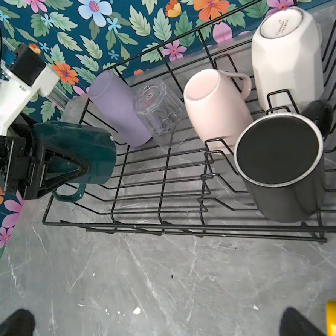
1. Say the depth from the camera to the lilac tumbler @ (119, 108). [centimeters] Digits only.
45.3
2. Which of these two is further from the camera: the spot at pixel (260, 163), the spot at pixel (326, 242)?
spot at pixel (326, 242)
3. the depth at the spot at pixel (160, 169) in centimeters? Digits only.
47.5
